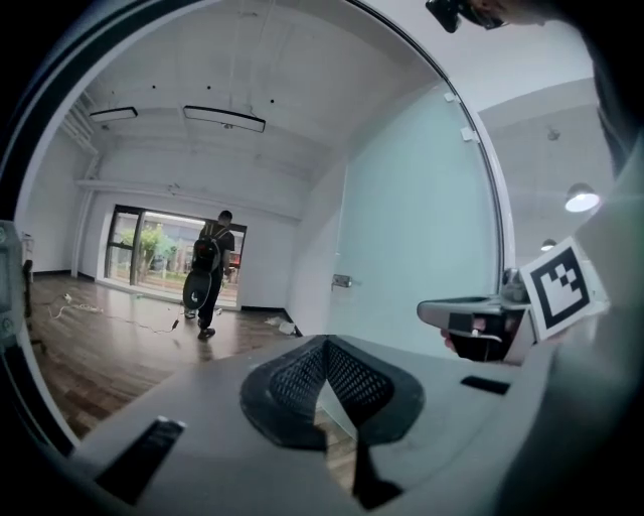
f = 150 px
I want to know how far point (x=269, y=238) is from the camera. Tell me briefly. Around 3.18 m.
which of point (x=277, y=135) and point (x=276, y=303) does the camera see from farther away
Tell me briefly. Point (x=276, y=303) is the more distant one.
What is the depth value of point (x=273, y=280)? Tell me briefly. I'd estimate 3.26 m.
Is distance camera to point (x=186, y=197) smaller than 1.2 m? Return a boolean. false
I want the one farther from the camera, point (x=292, y=199) or point (x=277, y=329). Tell me briefly. Point (x=292, y=199) is the farther one.
